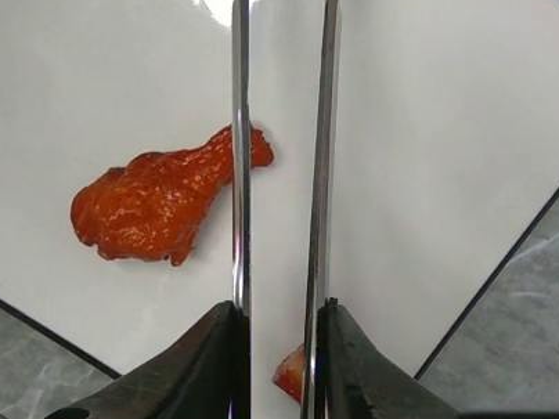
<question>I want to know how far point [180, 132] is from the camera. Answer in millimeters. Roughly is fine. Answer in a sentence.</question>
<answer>The depth is 206 millimetres.</answer>
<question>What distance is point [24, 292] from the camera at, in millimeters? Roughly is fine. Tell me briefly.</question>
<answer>About 201 millimetres from the camera.</answer>
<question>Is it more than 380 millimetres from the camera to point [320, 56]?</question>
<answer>No.</answer>
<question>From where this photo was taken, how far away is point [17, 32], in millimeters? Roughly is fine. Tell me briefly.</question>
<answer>Roughly 195 millimetres from the viewpoint.</answer>
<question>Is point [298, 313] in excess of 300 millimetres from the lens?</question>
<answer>No.</answer>
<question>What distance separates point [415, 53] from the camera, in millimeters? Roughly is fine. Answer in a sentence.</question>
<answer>The camera is 206 millimetres from point [415, 53].</answer>
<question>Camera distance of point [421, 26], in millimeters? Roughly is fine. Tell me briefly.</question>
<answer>205 millimetres or so.</answer>
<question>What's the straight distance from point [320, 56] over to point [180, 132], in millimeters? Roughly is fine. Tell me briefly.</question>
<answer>Roughly 59 millimetres in a straight line.</answer>
